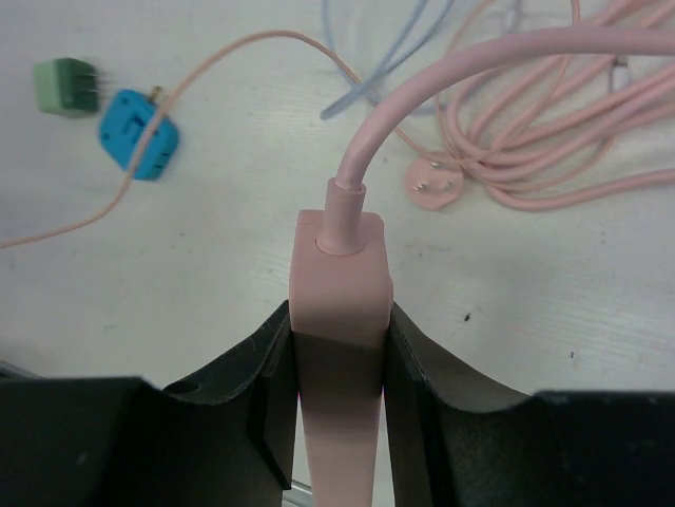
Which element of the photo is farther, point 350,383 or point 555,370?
point 555,370

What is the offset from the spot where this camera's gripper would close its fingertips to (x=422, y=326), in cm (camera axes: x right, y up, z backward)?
(5.4, -2.8, -13.9)

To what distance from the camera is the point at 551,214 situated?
251 millimetres

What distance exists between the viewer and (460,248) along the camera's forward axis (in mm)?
272

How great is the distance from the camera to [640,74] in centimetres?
22.6

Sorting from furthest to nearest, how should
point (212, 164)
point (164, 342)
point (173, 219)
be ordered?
point (164, 342), point (173, 219), point (212, 164)

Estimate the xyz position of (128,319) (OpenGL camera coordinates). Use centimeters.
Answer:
(-20.4, -5.5, -38.6)

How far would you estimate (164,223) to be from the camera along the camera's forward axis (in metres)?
0.355

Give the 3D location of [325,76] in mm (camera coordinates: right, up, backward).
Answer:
(-14, 127, -287)

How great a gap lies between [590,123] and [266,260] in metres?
0.235

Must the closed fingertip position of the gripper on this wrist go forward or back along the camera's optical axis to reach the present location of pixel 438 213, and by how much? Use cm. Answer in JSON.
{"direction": "forward", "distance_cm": 12.5}

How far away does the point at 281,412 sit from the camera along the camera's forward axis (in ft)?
0.338

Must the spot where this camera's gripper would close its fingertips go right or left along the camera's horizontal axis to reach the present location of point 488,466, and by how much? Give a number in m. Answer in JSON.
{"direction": "right", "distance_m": 0.018}

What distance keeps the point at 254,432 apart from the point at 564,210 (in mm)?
235

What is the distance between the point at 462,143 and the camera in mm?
260

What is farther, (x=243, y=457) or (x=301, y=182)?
(x=301, y=182)

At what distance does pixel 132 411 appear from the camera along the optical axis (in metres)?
0.040

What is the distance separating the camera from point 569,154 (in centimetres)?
24.3

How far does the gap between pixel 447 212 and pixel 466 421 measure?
0.237 meters

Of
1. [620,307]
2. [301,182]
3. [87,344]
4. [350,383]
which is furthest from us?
[87,344]

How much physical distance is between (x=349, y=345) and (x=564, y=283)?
0.631ft

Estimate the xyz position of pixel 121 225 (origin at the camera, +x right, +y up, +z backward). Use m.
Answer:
(-0.202, 0.031, -0.372)

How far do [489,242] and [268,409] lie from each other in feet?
0.700

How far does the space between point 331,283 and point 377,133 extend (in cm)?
3.8

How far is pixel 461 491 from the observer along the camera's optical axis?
0.192 feet

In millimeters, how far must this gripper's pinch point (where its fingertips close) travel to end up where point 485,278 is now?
152

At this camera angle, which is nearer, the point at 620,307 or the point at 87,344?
the point at 620,307
